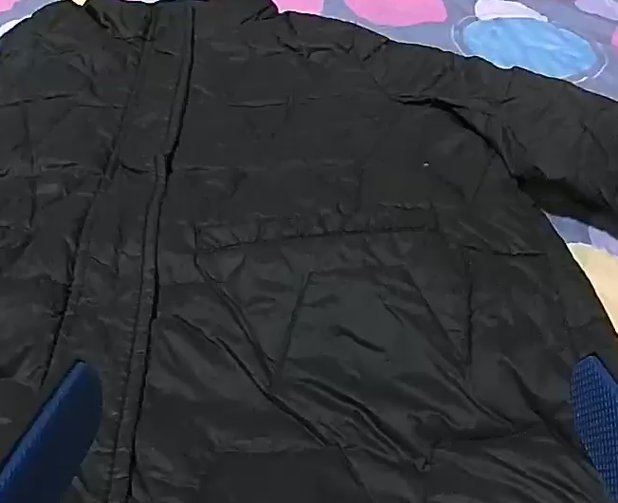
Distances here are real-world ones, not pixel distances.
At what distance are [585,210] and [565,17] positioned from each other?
0.345 m

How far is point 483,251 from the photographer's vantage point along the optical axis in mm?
324

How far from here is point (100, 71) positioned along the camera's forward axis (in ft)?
1.565

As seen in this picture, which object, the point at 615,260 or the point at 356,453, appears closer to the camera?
the point at 356,453

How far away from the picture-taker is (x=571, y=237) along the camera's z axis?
354 mm

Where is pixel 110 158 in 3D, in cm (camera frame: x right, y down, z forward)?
(-14.4, -6.5, 40.1)

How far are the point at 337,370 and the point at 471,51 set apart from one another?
14.71 inches

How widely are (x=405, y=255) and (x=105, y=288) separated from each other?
17.0 cm

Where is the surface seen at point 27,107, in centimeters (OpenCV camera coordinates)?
(-23.7, -11.6, 43.9)

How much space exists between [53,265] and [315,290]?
156 mm

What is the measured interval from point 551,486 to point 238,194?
0.251 meters

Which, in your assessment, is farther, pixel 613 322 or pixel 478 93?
pixel 478 93

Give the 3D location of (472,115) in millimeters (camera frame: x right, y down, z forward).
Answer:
(122, -101, 416)

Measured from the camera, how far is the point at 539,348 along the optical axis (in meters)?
0.280

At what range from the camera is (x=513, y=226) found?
1.104ft

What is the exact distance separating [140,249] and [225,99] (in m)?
0.169

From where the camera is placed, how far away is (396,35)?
1.796ft

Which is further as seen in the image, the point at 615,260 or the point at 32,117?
the point at 32,117

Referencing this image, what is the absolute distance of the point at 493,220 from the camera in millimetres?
339

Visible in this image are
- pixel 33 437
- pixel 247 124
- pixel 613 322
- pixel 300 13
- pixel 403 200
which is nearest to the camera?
pixel 33 437

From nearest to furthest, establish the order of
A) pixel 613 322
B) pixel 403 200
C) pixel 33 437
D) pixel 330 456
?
pixel 33 437
pixel 330 456
pixel 613 322
pixel 403 200

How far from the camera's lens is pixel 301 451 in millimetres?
259

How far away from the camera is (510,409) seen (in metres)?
0.266
